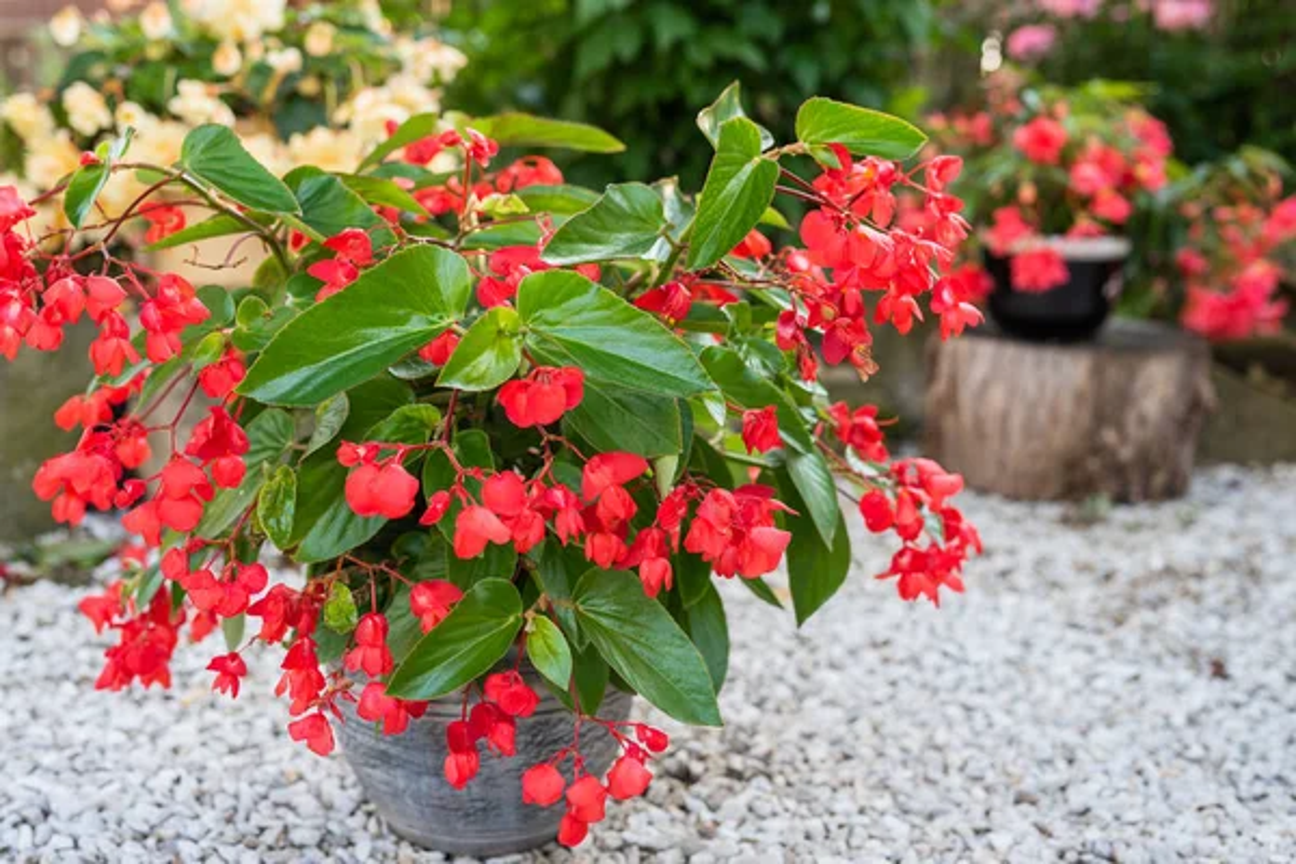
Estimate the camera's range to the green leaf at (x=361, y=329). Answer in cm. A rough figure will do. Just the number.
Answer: 122
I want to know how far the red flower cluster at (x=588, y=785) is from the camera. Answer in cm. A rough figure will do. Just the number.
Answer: 129
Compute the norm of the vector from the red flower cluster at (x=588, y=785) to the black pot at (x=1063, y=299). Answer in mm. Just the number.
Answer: 1231
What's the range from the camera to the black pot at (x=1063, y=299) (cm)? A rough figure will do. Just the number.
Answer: 233
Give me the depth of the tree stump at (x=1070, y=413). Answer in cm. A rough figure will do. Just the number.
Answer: 232
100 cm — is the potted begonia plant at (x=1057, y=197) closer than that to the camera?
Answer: no
